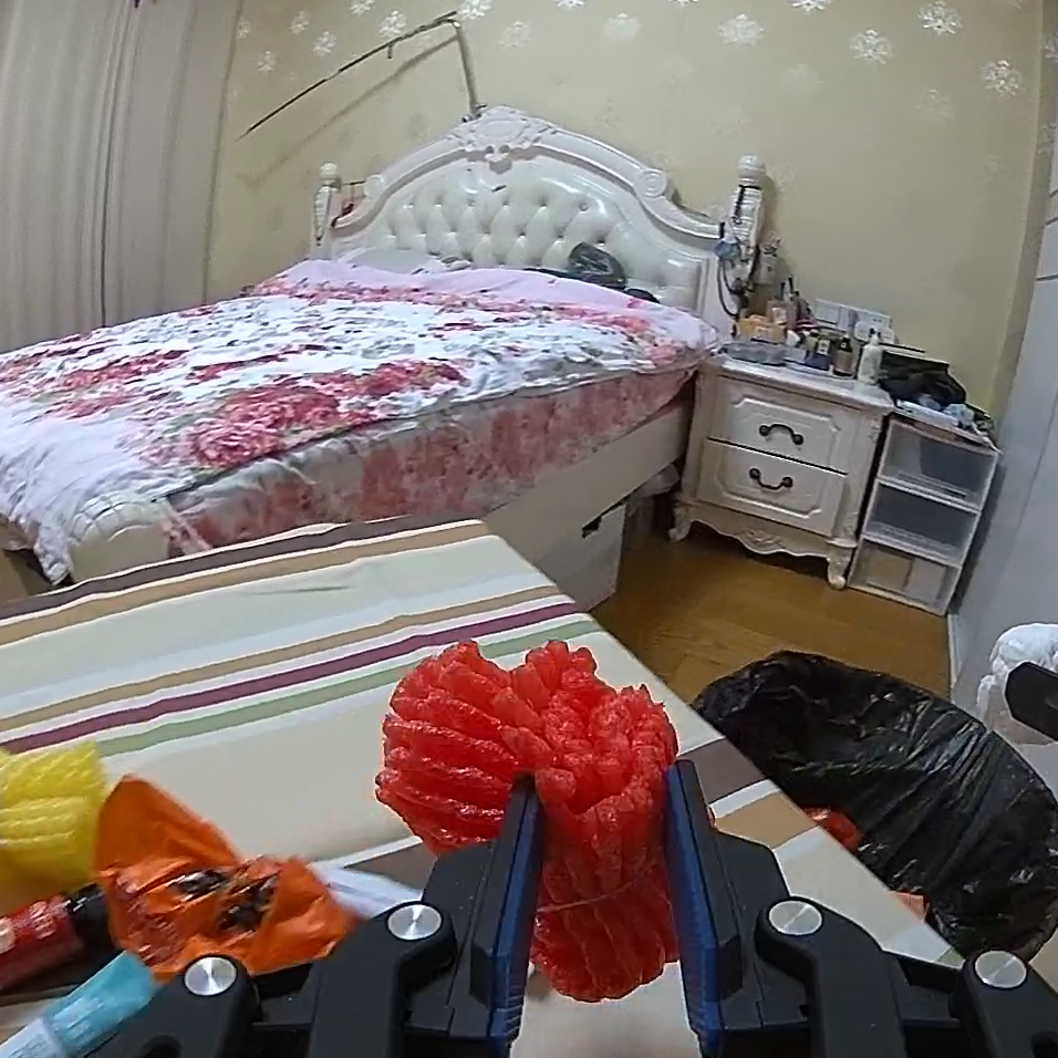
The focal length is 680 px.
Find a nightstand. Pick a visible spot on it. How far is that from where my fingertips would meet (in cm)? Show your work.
Where the fingertips would meet: at (600, 800), depth: about 13.1 cm
Nightstand: at (779, 470), depth: about 180.0 cm
Forward = object depth - fingertip depth = 180.0 - 13.1 = 166.9 cm
Right of the fingertips: about 49.0 cm
Down from the fingertips: about -45.6 cm
Distance = sqrt(forward^2 + right^2 + down^2) = sqrt(166.9^2 + 49.0^2 + (-45.6)^2) = 179.8 cm
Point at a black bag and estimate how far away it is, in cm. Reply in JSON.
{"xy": [957, 820], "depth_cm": 42.5}
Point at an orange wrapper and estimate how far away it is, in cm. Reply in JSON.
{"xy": [183, 895], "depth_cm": 15.7}
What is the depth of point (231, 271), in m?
2.61
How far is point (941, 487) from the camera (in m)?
1.69
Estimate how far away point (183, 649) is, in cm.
30.9
